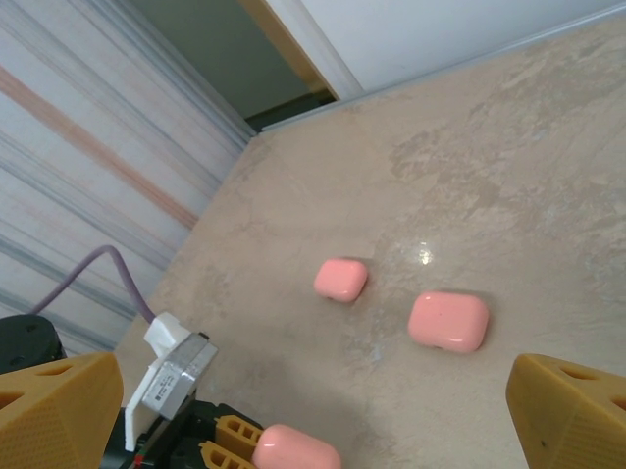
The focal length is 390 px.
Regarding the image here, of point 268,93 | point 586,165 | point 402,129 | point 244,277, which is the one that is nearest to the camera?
point 586,165

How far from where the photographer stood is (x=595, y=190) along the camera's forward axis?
300mm

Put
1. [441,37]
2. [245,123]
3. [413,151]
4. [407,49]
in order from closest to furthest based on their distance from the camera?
[413,151] → [441,37] → [407,49] → [245,123]

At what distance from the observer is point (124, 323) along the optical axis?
76.4 centimetres

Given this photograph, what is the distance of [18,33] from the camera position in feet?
2.139

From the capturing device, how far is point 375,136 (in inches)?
21.77

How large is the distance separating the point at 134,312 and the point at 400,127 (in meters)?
0.623

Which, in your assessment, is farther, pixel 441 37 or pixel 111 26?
pixel 111 26

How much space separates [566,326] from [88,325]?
29.97 inches

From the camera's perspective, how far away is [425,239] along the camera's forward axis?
381mm

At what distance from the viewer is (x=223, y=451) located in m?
0.256

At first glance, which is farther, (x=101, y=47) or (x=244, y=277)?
(x=101, y=47)

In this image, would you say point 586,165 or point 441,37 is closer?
point 586,165

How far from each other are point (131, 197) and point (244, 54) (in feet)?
8.475

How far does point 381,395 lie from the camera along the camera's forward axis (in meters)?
0.313

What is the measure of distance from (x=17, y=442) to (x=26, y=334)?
0.223 m

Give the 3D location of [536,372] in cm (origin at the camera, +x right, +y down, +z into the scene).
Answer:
(4.9, 3.0, 8.4)

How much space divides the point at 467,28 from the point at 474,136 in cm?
25.9

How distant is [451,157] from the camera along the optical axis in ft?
1.396

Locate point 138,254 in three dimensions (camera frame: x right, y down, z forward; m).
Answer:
(-0.356, 0.041, 0.785)

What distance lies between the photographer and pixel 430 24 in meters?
0.593

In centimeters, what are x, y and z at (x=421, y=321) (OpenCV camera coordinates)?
(8.6, 6.9, 30.8)

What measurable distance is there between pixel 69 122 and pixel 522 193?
0.751 m
